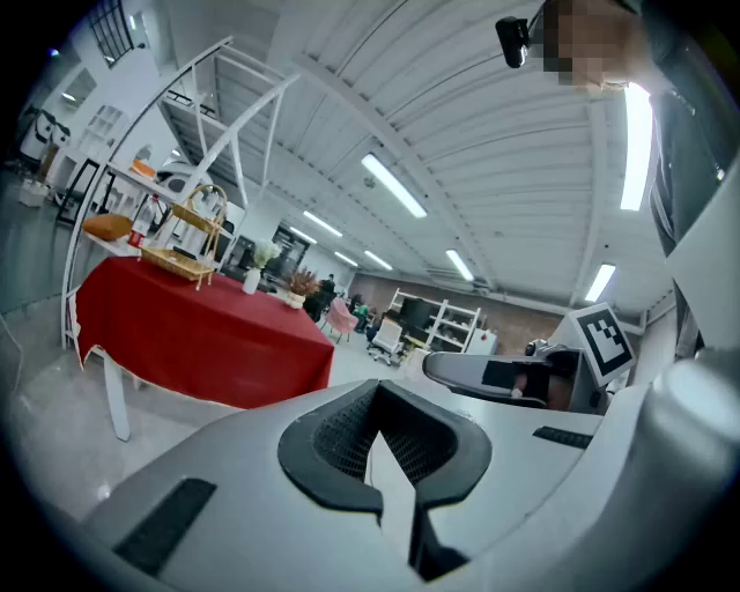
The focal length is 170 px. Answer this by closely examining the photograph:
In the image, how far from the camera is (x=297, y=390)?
0.57 metres

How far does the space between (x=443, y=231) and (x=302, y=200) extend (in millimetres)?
3931

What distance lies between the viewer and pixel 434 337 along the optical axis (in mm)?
4607

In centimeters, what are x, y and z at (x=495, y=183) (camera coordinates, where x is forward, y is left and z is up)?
(167.3, -146.9, 136.1)

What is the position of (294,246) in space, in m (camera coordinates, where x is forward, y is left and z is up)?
(5.035, 2.485, 1.481)

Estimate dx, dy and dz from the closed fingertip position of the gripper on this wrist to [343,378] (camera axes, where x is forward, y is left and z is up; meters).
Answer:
(2.047, 0.412, -1.054)

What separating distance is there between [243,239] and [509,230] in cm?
648.9

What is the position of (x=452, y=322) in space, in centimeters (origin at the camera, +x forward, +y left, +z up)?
(453.0, -212.8, -74.9)

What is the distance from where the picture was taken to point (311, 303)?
2.78m

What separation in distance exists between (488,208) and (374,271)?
395.2 cm

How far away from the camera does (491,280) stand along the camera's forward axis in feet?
12.75

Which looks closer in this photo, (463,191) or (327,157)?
(463,191)

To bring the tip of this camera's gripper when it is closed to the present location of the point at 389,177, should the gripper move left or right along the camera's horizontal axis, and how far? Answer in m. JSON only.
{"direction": "right", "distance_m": 0.173}

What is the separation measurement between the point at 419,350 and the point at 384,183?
2088 mm

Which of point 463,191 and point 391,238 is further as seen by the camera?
point 391,238

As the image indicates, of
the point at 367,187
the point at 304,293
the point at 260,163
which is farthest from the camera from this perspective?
the point at 367,187

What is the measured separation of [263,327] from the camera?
0.47m

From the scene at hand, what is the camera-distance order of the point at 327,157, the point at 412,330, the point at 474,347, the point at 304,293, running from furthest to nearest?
1. the point at 412,330
2. the point at 474,347
3. the point at 327,157
4. the point at 304,293

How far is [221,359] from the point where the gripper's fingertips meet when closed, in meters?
0.56

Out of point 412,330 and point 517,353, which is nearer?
point 517,353

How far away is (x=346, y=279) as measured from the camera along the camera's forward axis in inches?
215.42

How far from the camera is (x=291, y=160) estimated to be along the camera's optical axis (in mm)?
2664

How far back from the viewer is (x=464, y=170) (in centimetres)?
173.9

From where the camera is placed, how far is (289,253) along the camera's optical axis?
502.3 cm

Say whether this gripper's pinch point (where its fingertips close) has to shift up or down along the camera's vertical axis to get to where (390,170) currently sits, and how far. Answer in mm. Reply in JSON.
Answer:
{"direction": "up", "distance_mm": 1596}

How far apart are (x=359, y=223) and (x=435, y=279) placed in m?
2.74

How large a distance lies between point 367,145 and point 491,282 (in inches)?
158.16
